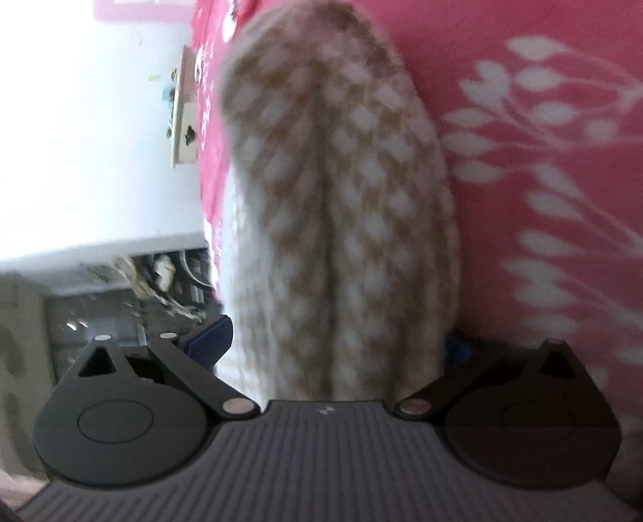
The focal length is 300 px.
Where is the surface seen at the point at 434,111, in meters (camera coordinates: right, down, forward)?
(0.059, -0.072, 0.140)

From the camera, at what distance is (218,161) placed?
1.851 ft

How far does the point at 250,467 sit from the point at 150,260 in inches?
84.06

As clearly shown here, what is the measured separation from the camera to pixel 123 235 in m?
1.449

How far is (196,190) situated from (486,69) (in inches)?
72.00

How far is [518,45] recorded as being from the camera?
9.1 centimetres

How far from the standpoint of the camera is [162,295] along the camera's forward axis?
1.909 meters

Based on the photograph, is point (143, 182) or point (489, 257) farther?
point (143, 182)

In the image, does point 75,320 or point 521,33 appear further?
point 75,320

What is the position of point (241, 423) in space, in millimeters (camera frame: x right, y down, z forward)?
(-16, 35, 51)

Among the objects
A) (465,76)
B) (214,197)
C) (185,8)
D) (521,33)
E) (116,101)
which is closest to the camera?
(521,33)

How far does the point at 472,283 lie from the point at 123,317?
3523 mm

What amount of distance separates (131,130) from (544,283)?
6.811ft

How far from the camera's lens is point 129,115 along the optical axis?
4.824 ft

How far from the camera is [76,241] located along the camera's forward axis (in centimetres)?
129.9

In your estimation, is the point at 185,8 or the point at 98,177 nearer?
the point at 185,8

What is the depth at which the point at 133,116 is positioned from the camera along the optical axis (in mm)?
1491

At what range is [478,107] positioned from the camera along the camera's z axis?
4.67 inches

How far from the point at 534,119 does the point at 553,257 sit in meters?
0.059

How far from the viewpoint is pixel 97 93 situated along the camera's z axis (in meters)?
1.190

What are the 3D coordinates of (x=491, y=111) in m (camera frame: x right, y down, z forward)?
(0.078, -0.063, 0.113)

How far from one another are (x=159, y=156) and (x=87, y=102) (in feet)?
2.068

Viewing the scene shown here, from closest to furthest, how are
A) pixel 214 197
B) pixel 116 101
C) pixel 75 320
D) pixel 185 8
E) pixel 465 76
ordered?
1. pixel 465 76
2. pixel 214 197
3. pixel 185 8
4. pixel 116 101
5. pixel 75 320
